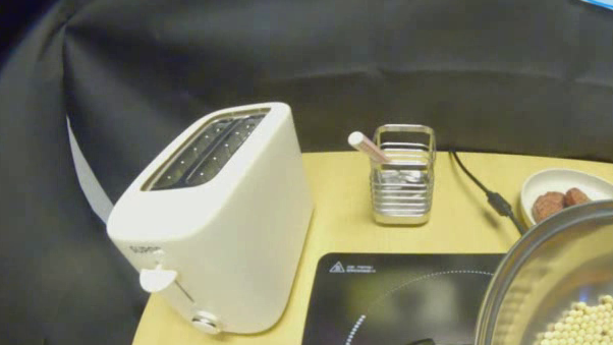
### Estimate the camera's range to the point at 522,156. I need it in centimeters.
About 50.6 centimeters.

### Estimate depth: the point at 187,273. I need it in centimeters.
About 23.1 centimeters.

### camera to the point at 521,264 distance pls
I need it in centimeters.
About 13.7 centimeters.

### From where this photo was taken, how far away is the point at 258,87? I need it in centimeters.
About 54.2 centimeters.

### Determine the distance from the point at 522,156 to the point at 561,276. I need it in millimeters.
About 435 millimeters.

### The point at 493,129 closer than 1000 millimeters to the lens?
Yes.

